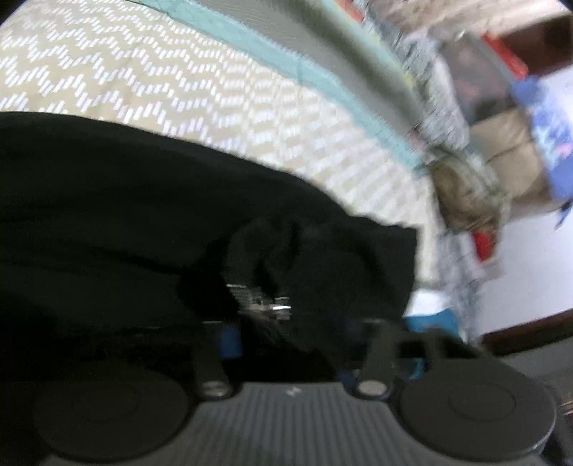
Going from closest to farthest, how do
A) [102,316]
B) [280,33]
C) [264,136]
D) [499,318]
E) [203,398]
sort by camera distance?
[203,398] < [102,316] < [264,136] < [280,33] < [499,318]

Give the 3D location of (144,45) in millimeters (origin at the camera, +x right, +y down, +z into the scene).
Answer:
(-141, -191, 170)

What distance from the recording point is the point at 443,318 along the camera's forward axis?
404mm

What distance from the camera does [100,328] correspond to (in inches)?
4.19

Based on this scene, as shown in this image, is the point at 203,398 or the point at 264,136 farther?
the point at 264,136

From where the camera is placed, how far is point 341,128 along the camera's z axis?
0.35 meters

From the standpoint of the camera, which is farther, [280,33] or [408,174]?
[408,174]

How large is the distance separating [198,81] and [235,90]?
1.74 inches

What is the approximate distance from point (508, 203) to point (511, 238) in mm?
1068

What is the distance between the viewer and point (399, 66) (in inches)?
22.18

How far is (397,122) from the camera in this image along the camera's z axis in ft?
1.97

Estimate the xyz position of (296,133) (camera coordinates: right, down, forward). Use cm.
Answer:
(0.4, -12.7, 28.2)

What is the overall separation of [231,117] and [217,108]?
16 mm

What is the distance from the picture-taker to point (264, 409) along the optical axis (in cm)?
5.5

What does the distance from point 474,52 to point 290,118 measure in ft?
4.24

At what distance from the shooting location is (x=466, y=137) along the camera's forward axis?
0.75 metres

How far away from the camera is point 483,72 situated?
776 mm
